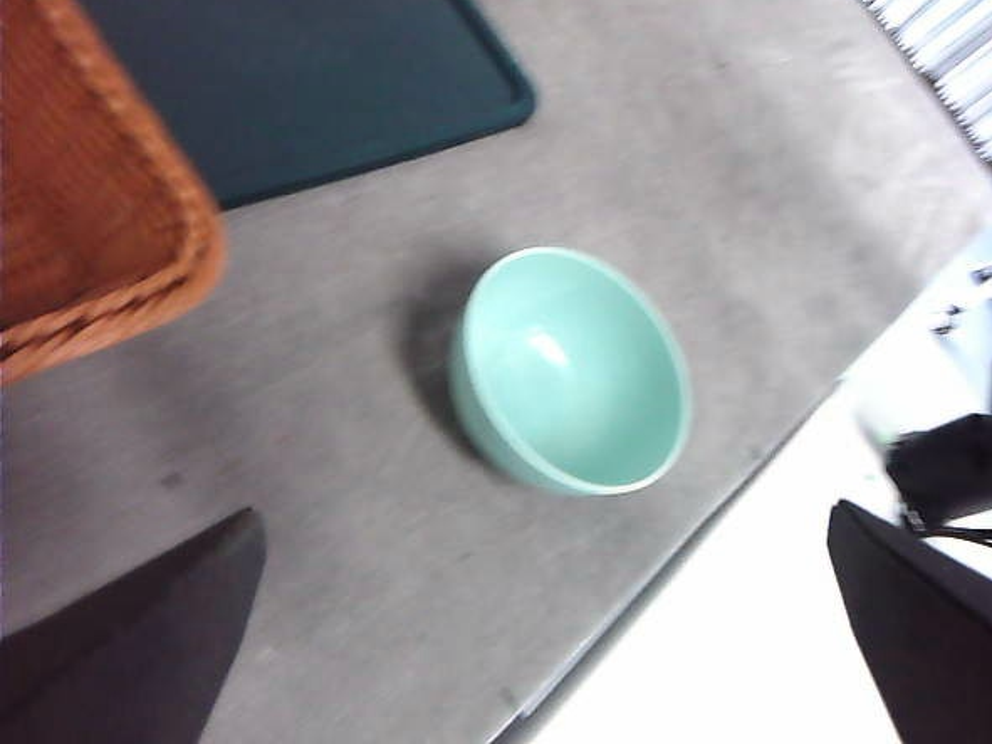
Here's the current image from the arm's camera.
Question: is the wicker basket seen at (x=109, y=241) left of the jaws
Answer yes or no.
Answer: Yes.

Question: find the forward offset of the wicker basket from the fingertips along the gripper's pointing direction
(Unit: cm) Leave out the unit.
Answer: 17.1

